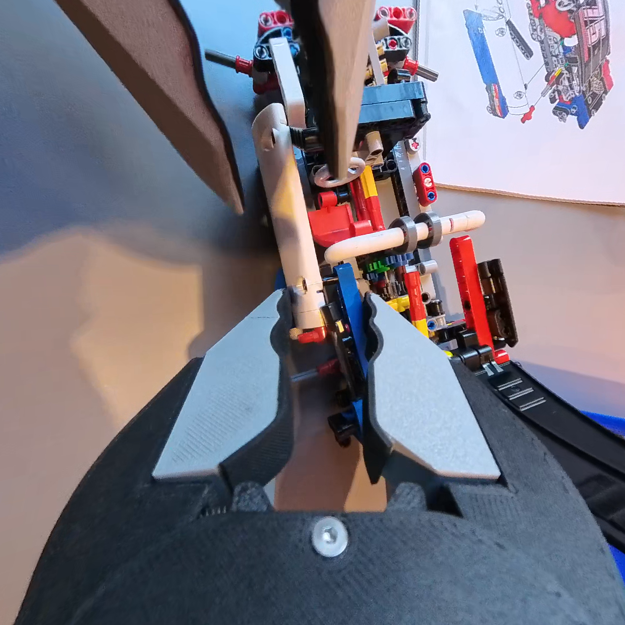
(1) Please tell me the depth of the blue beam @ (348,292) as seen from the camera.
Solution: 14.1cm
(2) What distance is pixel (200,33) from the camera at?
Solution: 17.9cm
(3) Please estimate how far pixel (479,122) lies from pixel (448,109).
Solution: 2.4cm
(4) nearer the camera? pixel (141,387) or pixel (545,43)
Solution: pixel (141,387)
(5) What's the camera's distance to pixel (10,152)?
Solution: 16.2cm
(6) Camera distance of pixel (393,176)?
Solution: 18.9cm
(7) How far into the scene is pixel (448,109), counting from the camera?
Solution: 20.4cm
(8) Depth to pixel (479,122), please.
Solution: 20.8cm
